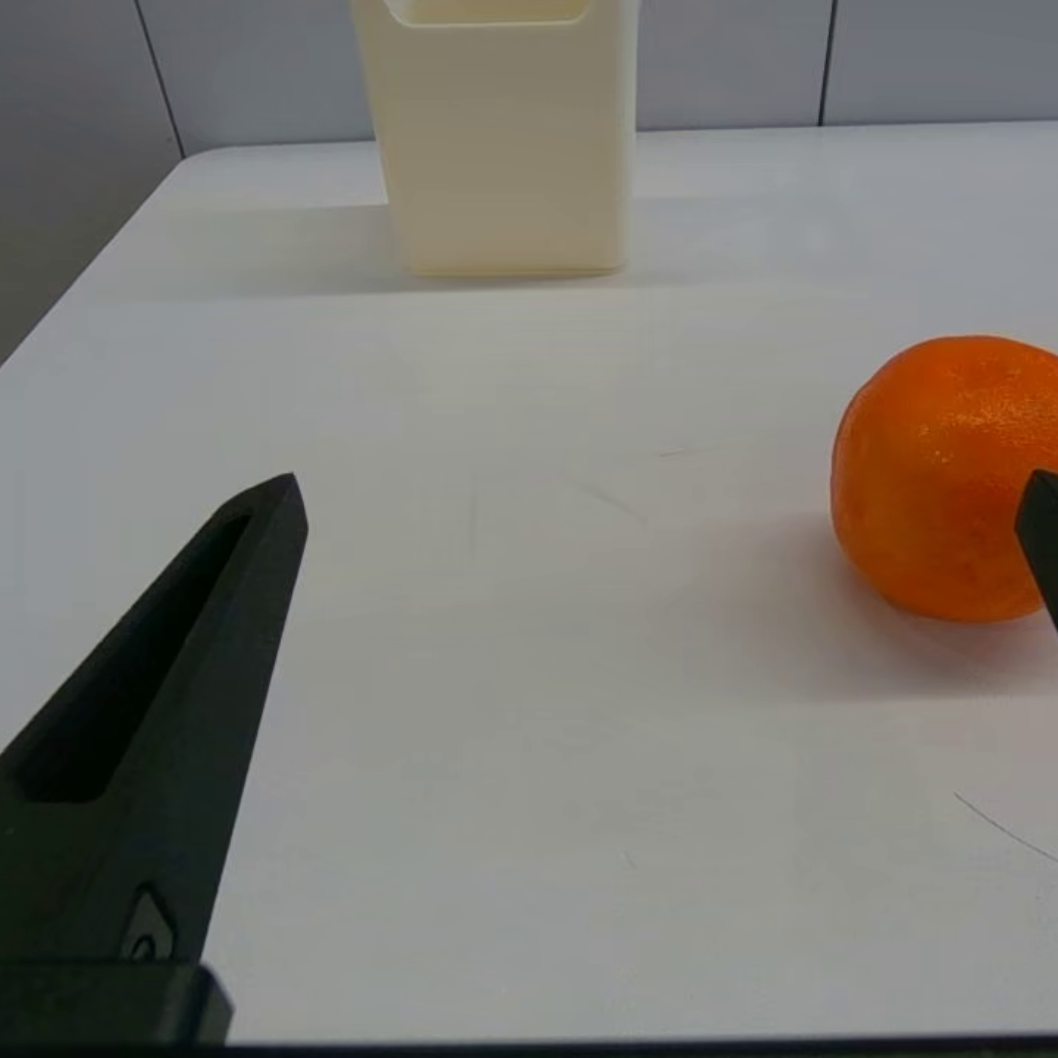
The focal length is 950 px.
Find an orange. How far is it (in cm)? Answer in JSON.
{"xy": [974, 475], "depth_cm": 22.5}
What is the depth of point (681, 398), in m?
0.361
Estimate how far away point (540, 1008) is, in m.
0.194
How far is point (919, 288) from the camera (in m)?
0.423
